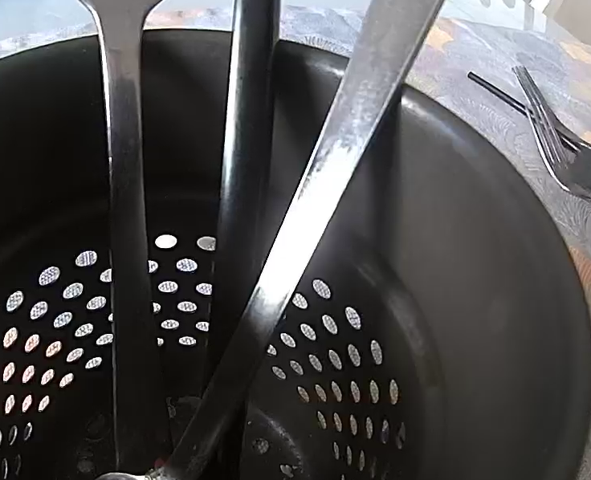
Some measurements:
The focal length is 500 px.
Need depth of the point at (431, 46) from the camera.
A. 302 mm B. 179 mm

A

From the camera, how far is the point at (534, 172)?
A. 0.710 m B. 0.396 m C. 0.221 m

C

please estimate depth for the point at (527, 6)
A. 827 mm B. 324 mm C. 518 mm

C

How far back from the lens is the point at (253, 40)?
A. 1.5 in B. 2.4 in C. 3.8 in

B

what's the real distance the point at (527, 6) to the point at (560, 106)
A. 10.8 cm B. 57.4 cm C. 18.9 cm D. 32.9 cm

D

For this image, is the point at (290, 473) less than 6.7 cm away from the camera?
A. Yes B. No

B

